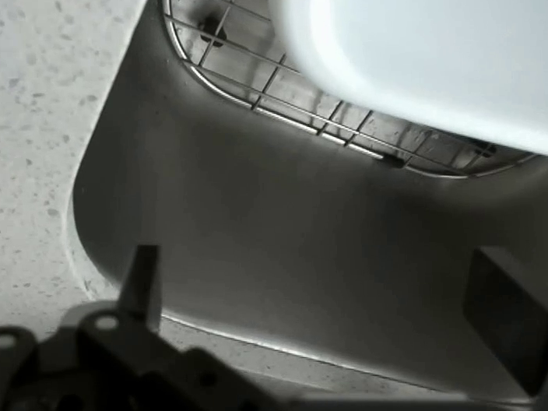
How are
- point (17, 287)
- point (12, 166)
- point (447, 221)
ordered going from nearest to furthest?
point (12, 166) < point (17, 287) < point (447, 221)

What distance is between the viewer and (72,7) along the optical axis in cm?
16.2

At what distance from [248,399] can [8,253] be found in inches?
7.51

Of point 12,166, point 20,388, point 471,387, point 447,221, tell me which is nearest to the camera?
point 20,388

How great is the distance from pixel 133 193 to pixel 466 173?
0.322 m

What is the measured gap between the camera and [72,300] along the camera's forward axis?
26.8cm

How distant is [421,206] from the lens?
509 mm

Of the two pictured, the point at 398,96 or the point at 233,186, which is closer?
the point at 398,96

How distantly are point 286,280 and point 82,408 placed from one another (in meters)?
0.278

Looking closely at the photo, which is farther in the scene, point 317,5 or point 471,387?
point 471,387

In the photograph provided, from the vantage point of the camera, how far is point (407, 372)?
389mm

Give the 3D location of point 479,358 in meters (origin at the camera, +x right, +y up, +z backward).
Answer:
(0.143, -0.108, -0.423)

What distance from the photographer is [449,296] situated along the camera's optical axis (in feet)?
1.489

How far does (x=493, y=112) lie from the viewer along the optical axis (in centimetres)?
25.0

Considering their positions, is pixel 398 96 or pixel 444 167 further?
pixel 444 167

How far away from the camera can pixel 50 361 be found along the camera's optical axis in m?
0.107

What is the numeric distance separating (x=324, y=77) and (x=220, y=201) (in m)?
0.182

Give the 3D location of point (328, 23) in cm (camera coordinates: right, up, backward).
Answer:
(2.0, 6.8, -21.8)

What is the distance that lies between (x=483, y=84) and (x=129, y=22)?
0.520 ft

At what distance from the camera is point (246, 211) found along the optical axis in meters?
0.405

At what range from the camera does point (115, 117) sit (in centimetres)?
36.5

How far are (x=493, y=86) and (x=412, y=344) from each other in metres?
0.210

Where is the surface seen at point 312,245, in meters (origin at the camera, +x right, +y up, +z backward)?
(0.027, -0.029, -0.421)
